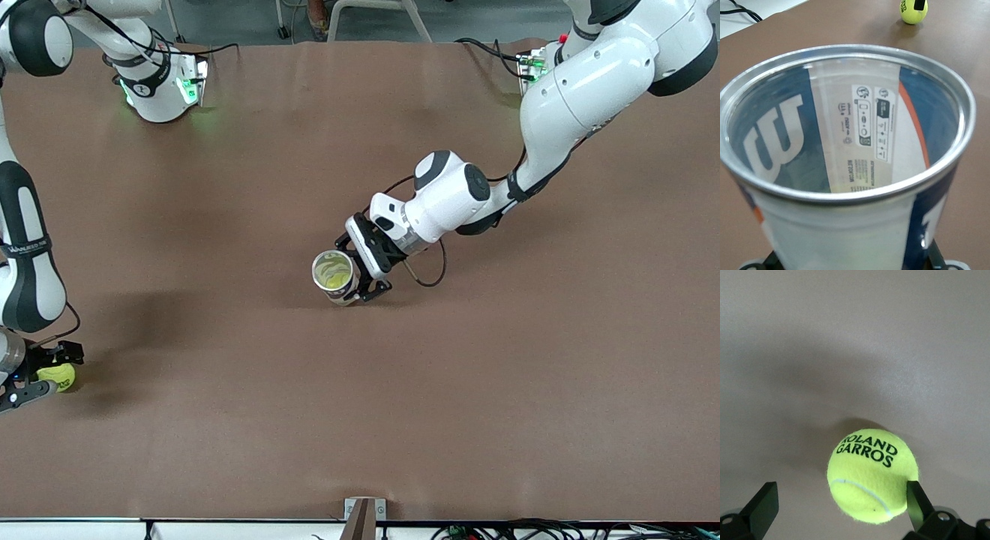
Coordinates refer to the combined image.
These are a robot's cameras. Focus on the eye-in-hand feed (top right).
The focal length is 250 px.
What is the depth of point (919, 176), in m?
0.075
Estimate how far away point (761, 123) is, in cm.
12.4
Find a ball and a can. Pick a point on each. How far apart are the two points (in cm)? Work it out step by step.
Ball: pixel (914, 11), depth ≈ 57.2 cm
Can: pixel (854, 186), depth ≈ 18.4 cm
Gap across the image ≈ 37.5 cm
Depth gap = 57.2 − 18.4 = 38.8 cm
Distance = √(gap across the image² + depth gap²) = √(37.5² + 38.8²) = 54.0 cm
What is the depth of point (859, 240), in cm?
8.1
